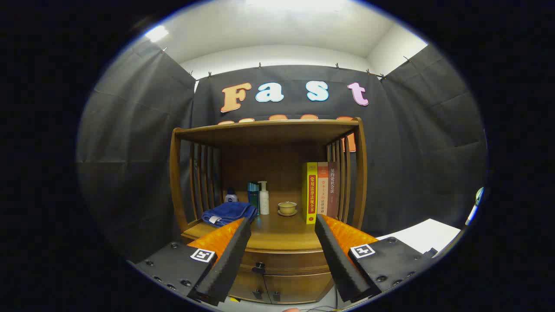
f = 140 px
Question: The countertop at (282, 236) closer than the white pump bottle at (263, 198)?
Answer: Yes

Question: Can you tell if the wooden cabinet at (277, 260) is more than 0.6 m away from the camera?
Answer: No

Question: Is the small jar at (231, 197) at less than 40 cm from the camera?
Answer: No

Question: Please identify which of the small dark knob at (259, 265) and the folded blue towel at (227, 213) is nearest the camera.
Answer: small dark knob

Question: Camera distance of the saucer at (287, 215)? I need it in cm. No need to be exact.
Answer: 64

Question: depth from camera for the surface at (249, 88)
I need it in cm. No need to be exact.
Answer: 126

